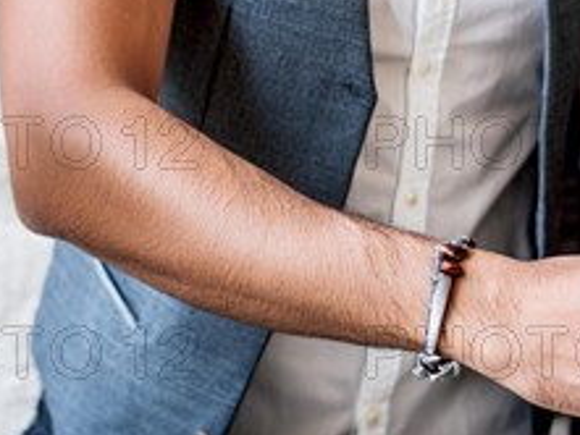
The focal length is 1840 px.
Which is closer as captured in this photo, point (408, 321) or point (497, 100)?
point (408, 321)

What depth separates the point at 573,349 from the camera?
3.87 ft

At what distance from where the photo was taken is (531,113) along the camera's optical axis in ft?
5.35

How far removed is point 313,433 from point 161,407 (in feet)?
0.50

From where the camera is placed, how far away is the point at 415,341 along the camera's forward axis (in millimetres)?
1259

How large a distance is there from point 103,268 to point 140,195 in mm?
265

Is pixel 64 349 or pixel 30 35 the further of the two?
pixel 64 349

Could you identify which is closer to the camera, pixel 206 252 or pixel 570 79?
pixel 206 252

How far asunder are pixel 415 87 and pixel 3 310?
1.72 feet

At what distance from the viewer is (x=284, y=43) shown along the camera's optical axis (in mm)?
1460

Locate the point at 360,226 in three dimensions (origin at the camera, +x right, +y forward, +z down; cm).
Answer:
(5, 127, 1)

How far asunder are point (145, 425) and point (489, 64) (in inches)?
16.5

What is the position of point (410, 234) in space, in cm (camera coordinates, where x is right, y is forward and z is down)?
(8, 126, 1)

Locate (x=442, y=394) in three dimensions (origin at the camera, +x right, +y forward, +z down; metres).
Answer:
(0.13, 1.64, 0.15)

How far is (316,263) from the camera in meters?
1.27

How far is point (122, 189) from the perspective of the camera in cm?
132

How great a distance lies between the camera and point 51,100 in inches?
53.1

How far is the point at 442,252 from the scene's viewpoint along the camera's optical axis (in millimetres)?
1227

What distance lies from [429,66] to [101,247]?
34 cm

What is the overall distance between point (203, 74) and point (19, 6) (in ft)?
0.60

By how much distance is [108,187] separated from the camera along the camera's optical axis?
1321 mm
